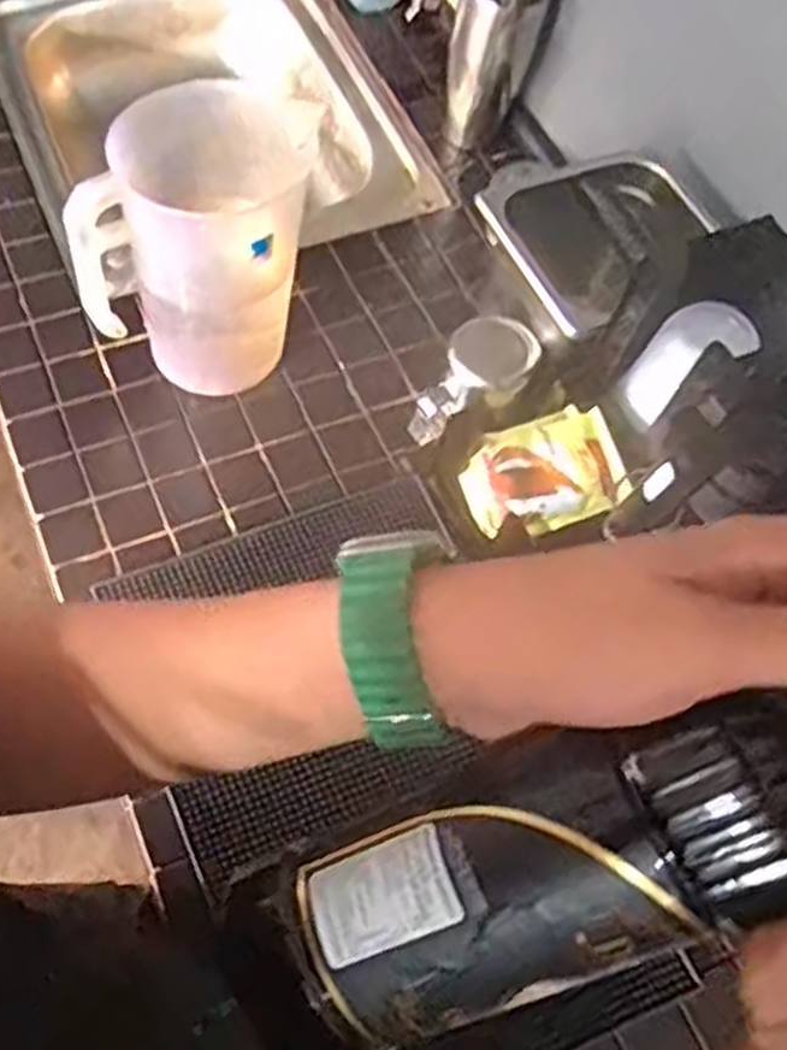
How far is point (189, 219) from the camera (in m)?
0.705
